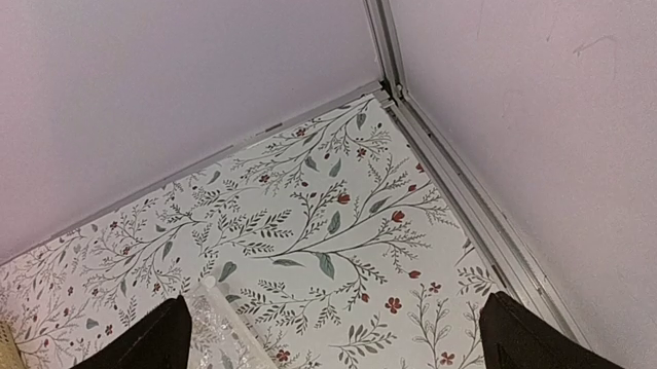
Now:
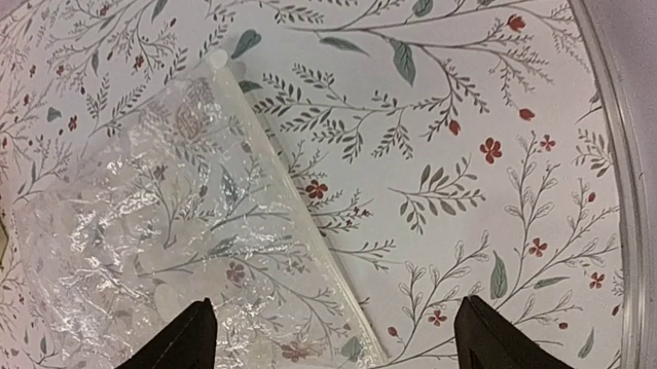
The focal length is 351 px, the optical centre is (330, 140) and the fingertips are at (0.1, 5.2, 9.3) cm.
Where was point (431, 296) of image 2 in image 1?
out of view
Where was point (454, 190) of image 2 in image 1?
[373, 337]
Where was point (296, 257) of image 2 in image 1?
out of view
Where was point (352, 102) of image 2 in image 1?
[297, 297]
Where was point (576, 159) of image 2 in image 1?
[460, 290]
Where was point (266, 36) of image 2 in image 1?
[239, 265]
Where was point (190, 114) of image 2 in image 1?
[196, 319]
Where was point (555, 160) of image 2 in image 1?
[444, 297]
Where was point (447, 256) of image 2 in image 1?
out of view
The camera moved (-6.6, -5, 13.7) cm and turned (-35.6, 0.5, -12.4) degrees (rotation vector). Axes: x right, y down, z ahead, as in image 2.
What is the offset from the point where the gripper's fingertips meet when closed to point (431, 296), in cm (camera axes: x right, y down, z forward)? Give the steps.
Match in image 1: out of view, so can't triangulate
Estimated depth: about 22.0 cm
Right of the camera: about 7.0 cm
Down from the camera: about 10.8 cm
From the fingertips = (right, down, depth) - fingertips = (7.0, 10.8, 22.0) - (0.1, 5.2, 9.3) = (6.9, 5.6, 12.7) cm
If I closed now, would that point be between the fingertips? no
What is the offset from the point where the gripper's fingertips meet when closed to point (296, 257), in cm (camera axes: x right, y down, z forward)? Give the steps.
Match in image 1: out of view, so can't triangulate
Estimated depth: about 24.2 cm
Right of the camera: about -2.4 cm
Down from the camera: about 8.4 cm
From the fingertips = (right, down, depth) - fingertips = (-2.4, 8.4, 24.2) - (0.1, 5.2, 9.3) = (-2.5, 3.2, 14.9) cm
If I closed now, would that point be between the fingertips? no
